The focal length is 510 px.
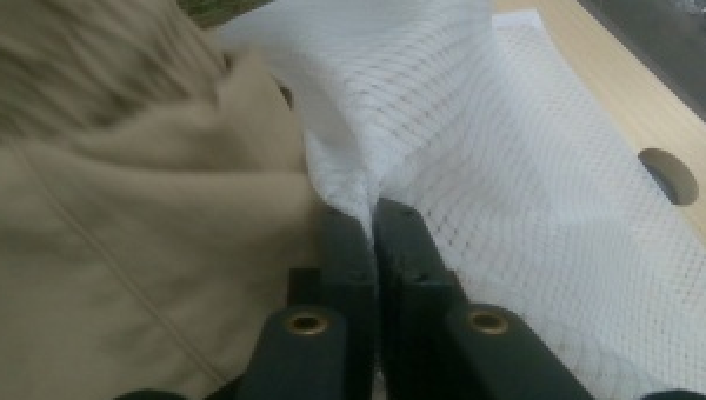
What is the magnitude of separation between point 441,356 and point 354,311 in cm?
1.5

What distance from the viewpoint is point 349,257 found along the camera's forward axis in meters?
0.09

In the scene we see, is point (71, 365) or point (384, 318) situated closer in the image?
point (384, 318)

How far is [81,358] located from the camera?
16.3 centimetres

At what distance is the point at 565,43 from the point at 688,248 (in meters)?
0.20

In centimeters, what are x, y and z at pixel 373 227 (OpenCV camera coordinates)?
(0.4, 0.6, 10.7)

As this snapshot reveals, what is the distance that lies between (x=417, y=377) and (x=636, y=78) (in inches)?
17.24

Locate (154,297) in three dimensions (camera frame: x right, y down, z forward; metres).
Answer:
(-0.067, 0.033, 0.166)

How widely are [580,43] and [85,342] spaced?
42.8cm

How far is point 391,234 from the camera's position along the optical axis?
96mm

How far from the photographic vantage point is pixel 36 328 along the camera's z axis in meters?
0.16

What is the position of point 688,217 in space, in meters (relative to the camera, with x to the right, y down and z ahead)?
(0.236, 0.013, 0.377)

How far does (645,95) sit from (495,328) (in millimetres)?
431

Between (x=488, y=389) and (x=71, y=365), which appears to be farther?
(x=71, y=365)

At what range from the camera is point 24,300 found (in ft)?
0.54

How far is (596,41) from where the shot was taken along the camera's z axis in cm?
44.5

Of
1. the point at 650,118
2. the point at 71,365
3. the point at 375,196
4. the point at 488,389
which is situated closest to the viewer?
the point at 488,389

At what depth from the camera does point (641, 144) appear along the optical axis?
1.310 feet

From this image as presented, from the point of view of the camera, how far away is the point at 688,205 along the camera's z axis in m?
0.38

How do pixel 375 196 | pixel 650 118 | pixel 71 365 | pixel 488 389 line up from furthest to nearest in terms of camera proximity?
pixel 650 118 > pixel 71 365 > pixel 375 196 > pixel 488 389

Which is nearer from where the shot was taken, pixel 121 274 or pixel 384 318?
pixel 384 318

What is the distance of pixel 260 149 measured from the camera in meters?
0.16

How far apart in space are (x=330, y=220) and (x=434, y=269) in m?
0.03
